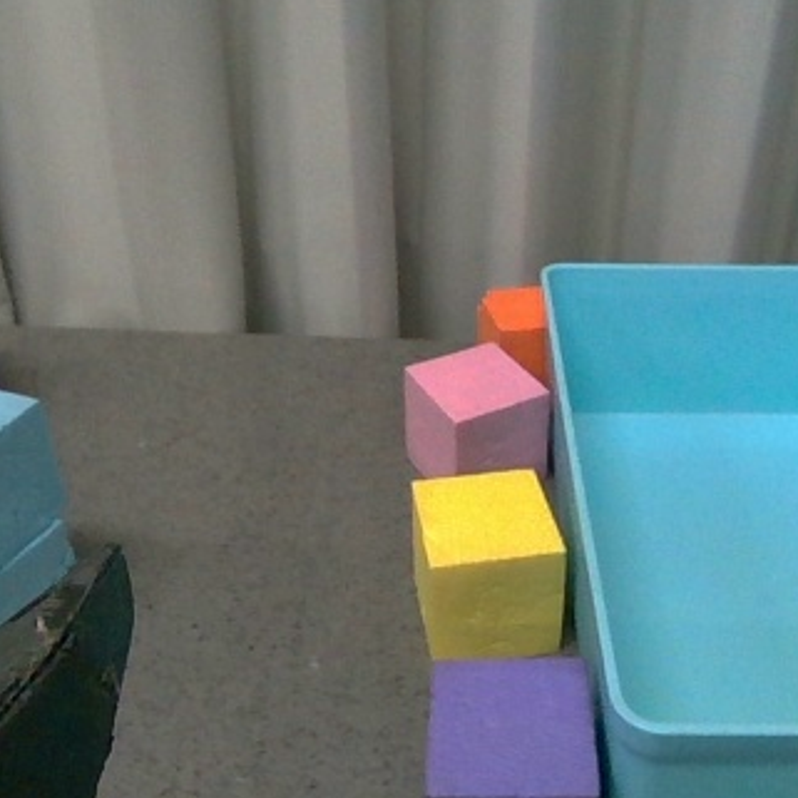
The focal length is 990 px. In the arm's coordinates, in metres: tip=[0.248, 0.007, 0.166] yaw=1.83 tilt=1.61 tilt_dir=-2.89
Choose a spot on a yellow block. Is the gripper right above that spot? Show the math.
Yellow block: pixel (488, 543)
Going straight down, the gripper lands: below the picture
Offset right in the picture ≈ 0.008 m
Offset up in the picture ≈ 0.263 m
Picture right, in the arm's axes = (cos(yaw), sin(yaw)) = (cos(1.83), sin(1.83)) = (-0.256, 0.967)
Picture up, in the arm's axes = (-sin(yaw), cos(yaw)) = (-0.967, -0.256)
Move = offset right × picture right + offset up × picture up = 0.008 × (-0.256, 0.967) + 0.263 × (-0.967, -0.256) = (-0.256, -0.060) m
New position = tip + move = (0.248, 0.007) + (-0.256, -0.060) = (-0.008, -0.053) m
Distance to move = √((-0.256)² + (-0.060)²) = 0.263 m
Lined up (within 0.02 m)? 0.263 ≥ 0.02, so no
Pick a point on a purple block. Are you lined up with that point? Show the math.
Purple block: pixel (510, 771)
Going straight down, the gripper lands: below the picture
Offset right in the picture ≈ 0.011 m
Offset up in the picture ≈ 0.152 m
Picture right, in the arm's axes = (cos(yaw), sin(yaw)) = (cos(1.83), sin(1.83)) = (-0.256, 0.967)
Picture up, in the arm's axes = (-sin(yaw), cos(yaw)) = (-0.967, -0.256)
Move = offset right × picture right + offset up × picture up = 0.011 × (-0.256, 0.967) + 0.152 × (-0.967, -0.256) = (-0.150, -0.028) m
New position = tip + move = (0.248, 0.007) + (-0.150, -0.028) = (0.098, -0.021) m
Distance to move = √((-0.150)² + (-0.028)²) = 0.153 m
Lined up (within 0.02 m)? 0.153 ≥ 0.02, so no
